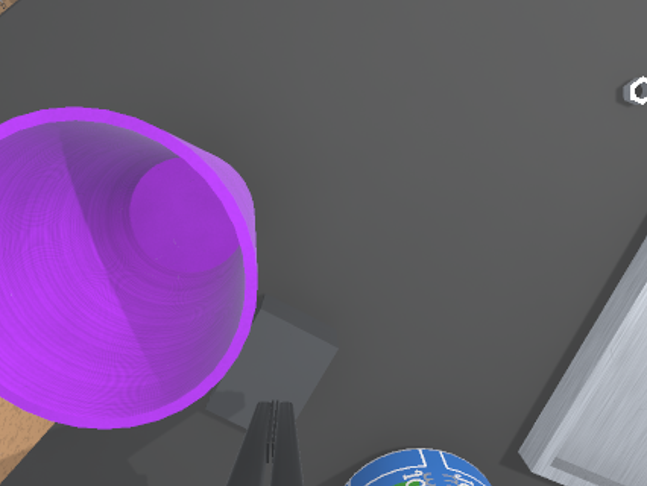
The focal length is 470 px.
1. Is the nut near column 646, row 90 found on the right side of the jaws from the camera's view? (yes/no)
Yes.
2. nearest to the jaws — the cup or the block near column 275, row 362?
The block.
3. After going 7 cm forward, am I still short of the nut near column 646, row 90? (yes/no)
No.
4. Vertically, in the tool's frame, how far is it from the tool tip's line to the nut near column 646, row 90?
Up by 12 cm.
